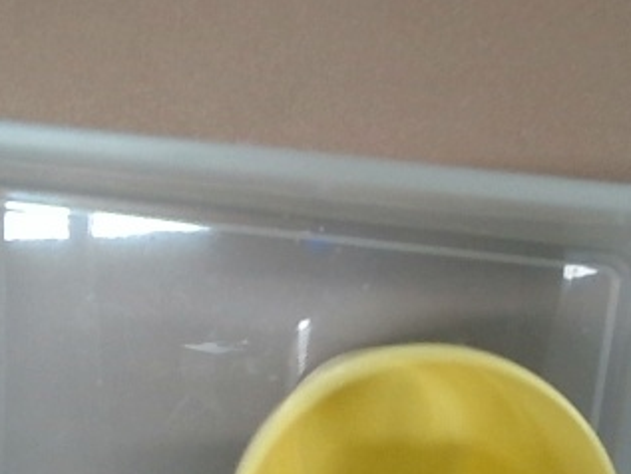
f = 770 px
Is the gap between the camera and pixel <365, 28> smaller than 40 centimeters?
Yes
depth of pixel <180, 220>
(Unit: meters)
It's roughly 0.232 meters from the lens.
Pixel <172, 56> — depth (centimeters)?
I'd say 23.1 centimeters.
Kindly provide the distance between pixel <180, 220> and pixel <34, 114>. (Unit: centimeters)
Close to 5.3 centimeters.
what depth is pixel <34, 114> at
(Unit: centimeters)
23.3 centimeters from the camera.
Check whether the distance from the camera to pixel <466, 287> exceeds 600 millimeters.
No
